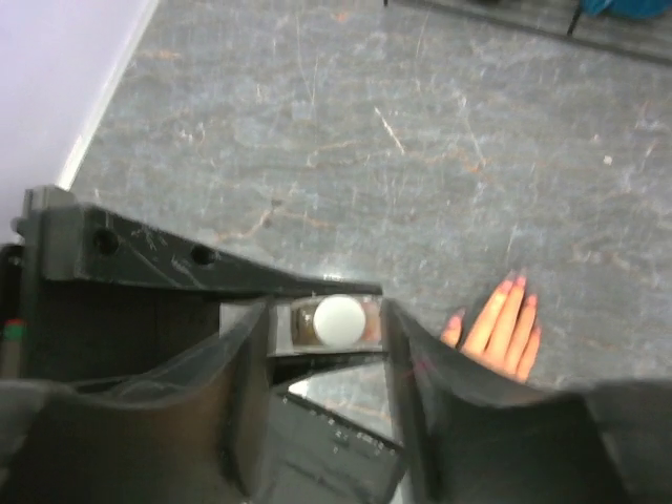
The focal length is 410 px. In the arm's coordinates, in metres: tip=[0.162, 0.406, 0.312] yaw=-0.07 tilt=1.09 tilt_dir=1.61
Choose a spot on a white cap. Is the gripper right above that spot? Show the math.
White cap: at (338, 320)
Spot straight below the gripper: (328, 310)
Error right in the image ≈ 0.008 m
Error up in the image ≈ -0.005 m
Image right, in the arm's axes = (cos(yaw), sin(yaw)) = (cos(-0.07), sin(-0.07)) = (0.998, -0.070)
Image up, in the arm's axes = (-sin(yaw), cos(yaw)) = (0.070, 0.998)
Move = error right × image right + error up × image up = 0.008 × (0.998, -0.070) + (-0.005) × (0.070, 0.998) = (0.008, -0.006) m
New position = tip + move = (0.162, 0.406) + (0.008, -0.006) = (0.170, 0.400) m
Distance to move = √(0.008² + (-0.006)²) = 0.010 m
Lined up (within 0.02 m)? 0.010 < 0.02, so yes
